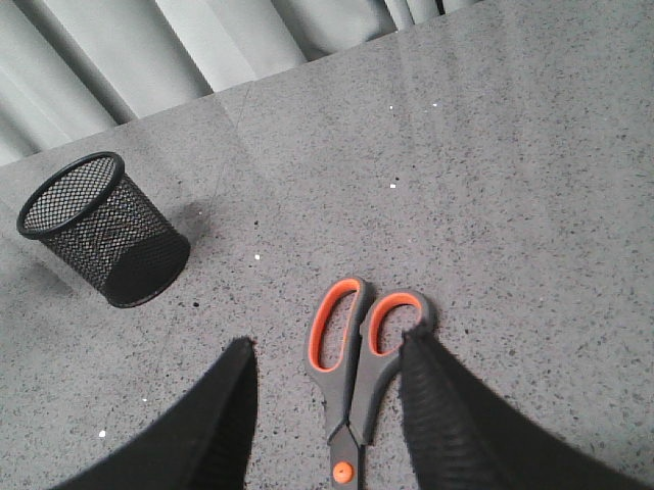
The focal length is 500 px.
Query: Before grasping the scissors at (353, 385), does the gripper need to go left? Reply YES or NO.
Result: NO
Query: What is the depth value of the scissors at (353, 385)?
Result: 28 cm
Query: Compute the up-down displacement of the scissors at (353, 385) from the gripper's pointing axis in the end effector's frame.
Result: 11 cm down
